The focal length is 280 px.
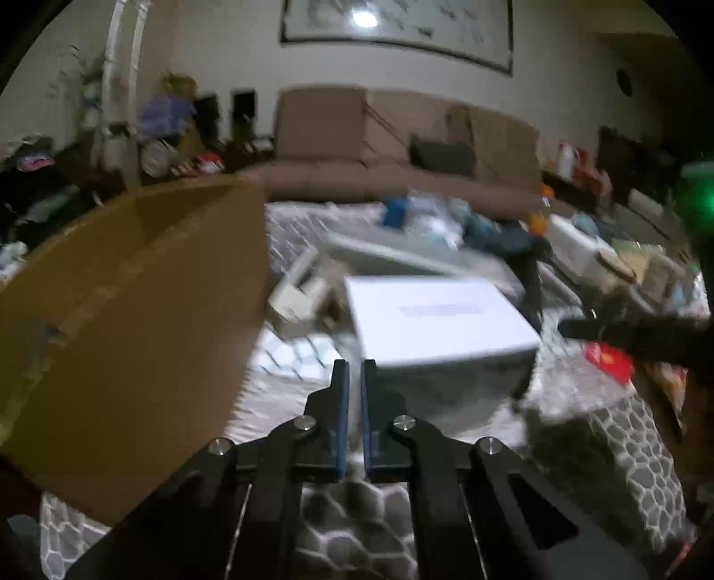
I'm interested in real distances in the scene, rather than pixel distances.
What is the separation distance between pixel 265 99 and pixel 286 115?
29.4 cm

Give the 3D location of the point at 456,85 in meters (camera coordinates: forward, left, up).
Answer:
(1.416, -0.709, 1.502)

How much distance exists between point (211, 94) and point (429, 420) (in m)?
2.022

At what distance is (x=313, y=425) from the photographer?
0.257 feet

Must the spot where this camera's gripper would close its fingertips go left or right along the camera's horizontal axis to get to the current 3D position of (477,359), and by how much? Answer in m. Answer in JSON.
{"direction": "right", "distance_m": 0.065}

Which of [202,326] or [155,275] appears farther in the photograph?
[202,326]

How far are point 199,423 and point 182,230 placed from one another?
117 millimetres

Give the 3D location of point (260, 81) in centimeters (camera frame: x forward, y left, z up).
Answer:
(136.8, 65.2, 149.2)

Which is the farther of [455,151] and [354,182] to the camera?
[455,151]

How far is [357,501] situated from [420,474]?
13.0cm

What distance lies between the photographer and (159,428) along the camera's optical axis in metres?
0.101

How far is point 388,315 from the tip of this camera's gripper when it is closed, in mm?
42

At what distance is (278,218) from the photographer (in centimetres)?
56.5

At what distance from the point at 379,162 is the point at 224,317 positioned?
1.491 metres

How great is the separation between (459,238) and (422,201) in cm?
6.8

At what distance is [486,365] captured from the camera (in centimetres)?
13.9

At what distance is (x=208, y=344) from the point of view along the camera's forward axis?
15.9 cm

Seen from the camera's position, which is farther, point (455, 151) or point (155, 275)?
point (455, 151)

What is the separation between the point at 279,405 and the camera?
0.699ft

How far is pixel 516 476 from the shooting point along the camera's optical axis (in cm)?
5.4

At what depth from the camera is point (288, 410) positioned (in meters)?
0.210

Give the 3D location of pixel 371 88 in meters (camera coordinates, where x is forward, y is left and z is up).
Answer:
(1.309, -0.096, 1.274)

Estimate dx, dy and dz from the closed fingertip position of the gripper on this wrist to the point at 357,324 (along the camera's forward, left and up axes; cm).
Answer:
(2.0, -0.1, 2.1)

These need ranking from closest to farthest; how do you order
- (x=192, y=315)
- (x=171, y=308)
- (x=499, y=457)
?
(x=499, y=457) → (x=171, y=308) → (x=192, y=315)

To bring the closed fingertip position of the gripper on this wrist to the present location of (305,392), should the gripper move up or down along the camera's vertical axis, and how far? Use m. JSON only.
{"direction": "down", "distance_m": 0.046}

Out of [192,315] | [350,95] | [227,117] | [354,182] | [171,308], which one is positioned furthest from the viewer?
[227,117]

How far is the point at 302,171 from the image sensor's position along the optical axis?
109.0 centimetres
